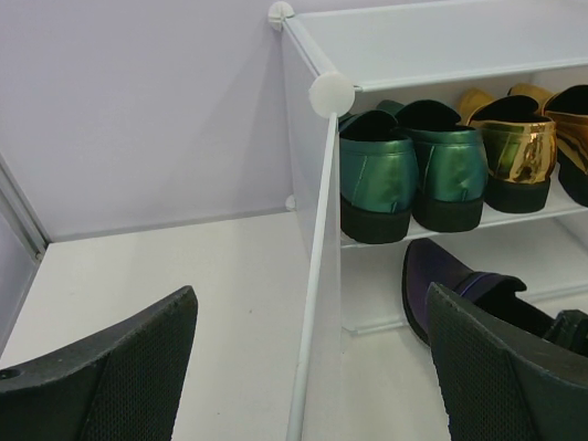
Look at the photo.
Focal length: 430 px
Checking the surface at x=51, y=121 against the surface at x=391, y=159, the farther from the camera turns out to be the surface at x=51, y=121.
Checking the surface at x=406, y=230 against the surface at x=240, y=58, the farther from the camera turns out to be the surface at x=240, y=58.
Checking the surface at x=161, y=203 against the surface at x=566, y=282, the farther from the camera turns out to be the surface at x=161, y=203.
